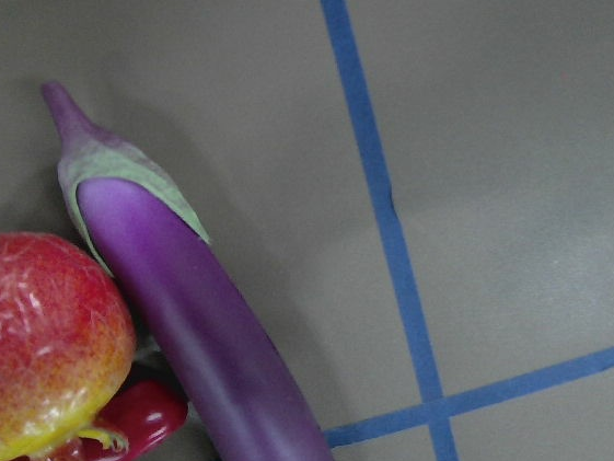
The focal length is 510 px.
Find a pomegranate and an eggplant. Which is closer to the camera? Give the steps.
Pomegranate: at (32, 348), depth: about 14.6 cm
Eggplant: at (197, 326), depth: about 18.2 cm
Comparison: 14.6 < 18.2
Closer: pomegranate
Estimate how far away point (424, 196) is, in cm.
21.7
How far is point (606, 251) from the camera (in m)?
0.223
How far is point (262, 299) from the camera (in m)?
0.218
